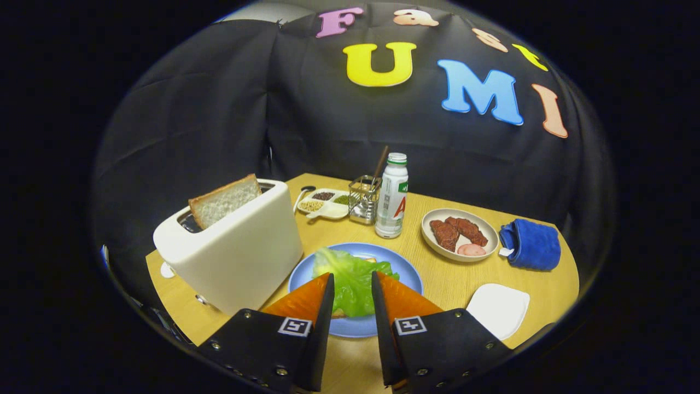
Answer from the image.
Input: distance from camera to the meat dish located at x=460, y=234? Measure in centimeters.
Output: around 38 centimeters
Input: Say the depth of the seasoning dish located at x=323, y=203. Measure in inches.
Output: around 22 inches
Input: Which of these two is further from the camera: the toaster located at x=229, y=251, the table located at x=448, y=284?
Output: the table
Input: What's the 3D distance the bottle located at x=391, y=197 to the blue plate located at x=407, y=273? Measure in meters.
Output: around 0.18 meters
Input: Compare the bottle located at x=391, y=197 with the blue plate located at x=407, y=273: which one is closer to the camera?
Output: the blue plate
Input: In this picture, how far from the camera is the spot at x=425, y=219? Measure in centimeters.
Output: around 45 centimeters
